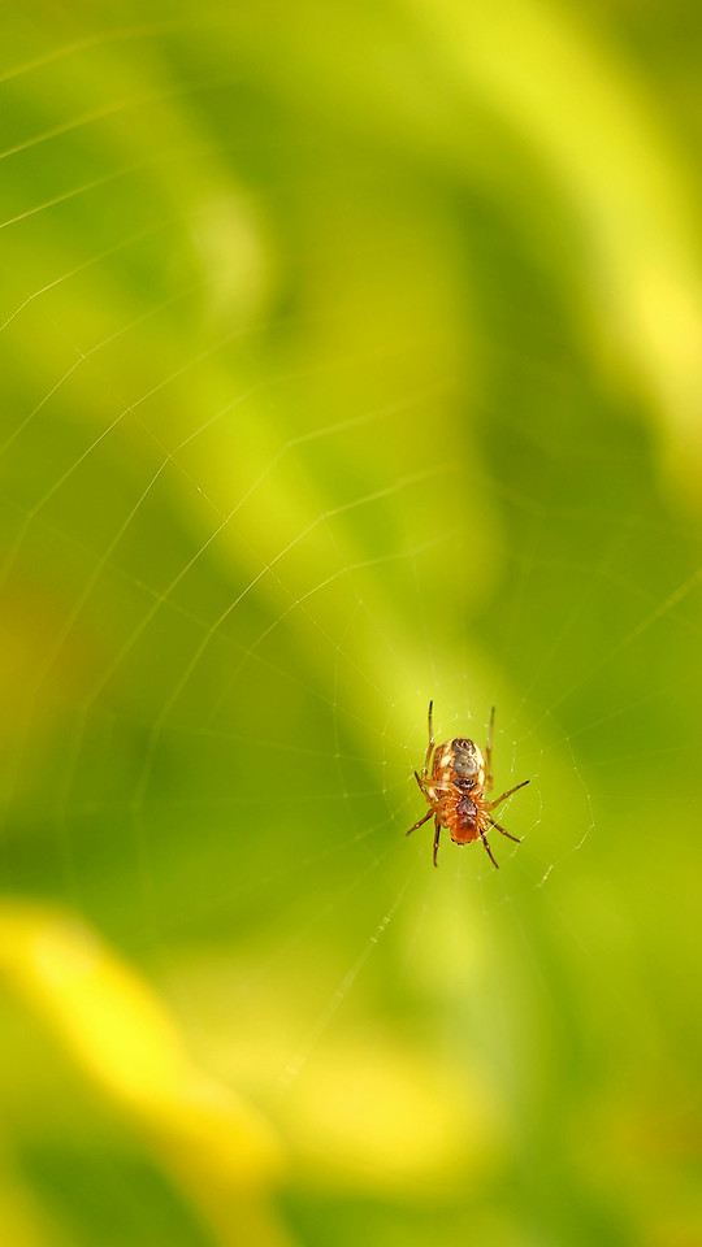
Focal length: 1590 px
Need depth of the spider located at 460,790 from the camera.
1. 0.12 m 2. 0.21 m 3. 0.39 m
1
